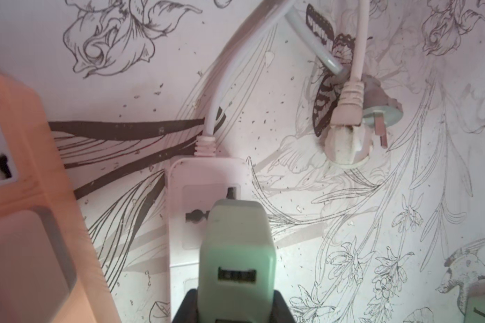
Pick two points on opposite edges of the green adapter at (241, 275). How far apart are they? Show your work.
Physical size ≈ 2.4 cm
Endpoints: (199, 273), (273, 277)
Size in pixels = √((273 - 199)² + (277 - 273)²) = 74 px
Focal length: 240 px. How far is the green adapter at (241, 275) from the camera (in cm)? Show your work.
Distance from the camera = focal length · physical size / size in pixels = 240 · 2.4 / 74 = 7.8 cm
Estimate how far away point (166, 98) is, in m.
0.15
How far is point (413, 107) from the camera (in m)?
0.22
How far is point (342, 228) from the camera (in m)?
0.20
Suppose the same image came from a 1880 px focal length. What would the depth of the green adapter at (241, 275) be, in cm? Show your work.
Distance from the camera = focal length · physical size / size in pixels = 1880 · 2.4 / 74 = 61.0 cm
